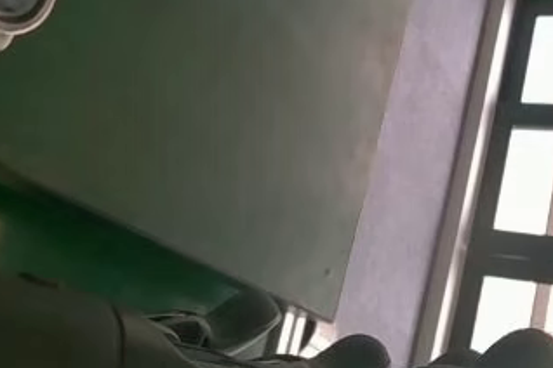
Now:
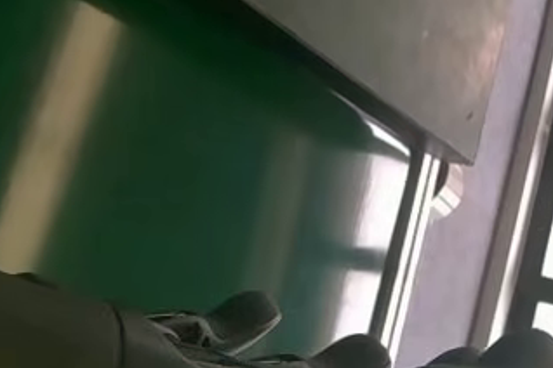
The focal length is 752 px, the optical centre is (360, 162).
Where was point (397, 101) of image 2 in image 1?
[236, 265]
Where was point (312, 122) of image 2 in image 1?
[137, 293]
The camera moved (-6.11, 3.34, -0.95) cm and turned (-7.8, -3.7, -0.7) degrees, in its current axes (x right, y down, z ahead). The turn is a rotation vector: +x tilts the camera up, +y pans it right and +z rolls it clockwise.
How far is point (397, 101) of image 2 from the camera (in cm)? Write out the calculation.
Match in image 1: (236, 265)
Lens distortion: small
With the camera's turn undone = (236, 265) rotated by (7.8, 3.7, 0.7) degrees = (286, 160)
Parallax in x = 286 − 397 = -111 px
Pixels from centre = 286 − 360 = -74 px
Depth = (focal length × move right − pixels from centre × move ahead) / parallax = (752 × (-6.11) − (-74) × (-0.95)) / (-111) = (-4594.72 − 70.3) / (-111) = -4665.02 / (-111) = 42.0 cm
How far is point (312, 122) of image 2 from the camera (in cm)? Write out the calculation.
Match in image 1: (137, 293)
Lens distortion: small
With the camera's turn undone = (137, 293) rotated by (7.8, 3.7, 0.7) degrees = (191, 186)
Parallax in x = 191 − 312 = -121 px
Pixels from centre = 191 − 360 = -169 px
Depth = (focal length × move right − pixels from centre × move ahead) / parallax = (752 × (-6.11) − (-169) × (-0.95)) / (-121) = (-4594.72 − 160.55) / (-121) = -4755.27 / (-121) = 39.3 cm
